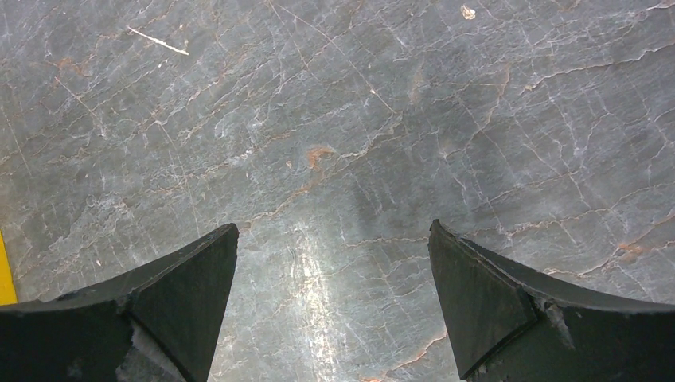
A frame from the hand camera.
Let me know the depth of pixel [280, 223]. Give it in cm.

23.4cm

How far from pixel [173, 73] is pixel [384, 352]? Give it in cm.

25.2cm

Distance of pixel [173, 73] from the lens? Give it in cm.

26.5cm

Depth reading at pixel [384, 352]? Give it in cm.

21.1cm

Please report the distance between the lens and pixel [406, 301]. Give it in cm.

20.8cm

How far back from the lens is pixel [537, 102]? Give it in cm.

19.0cm

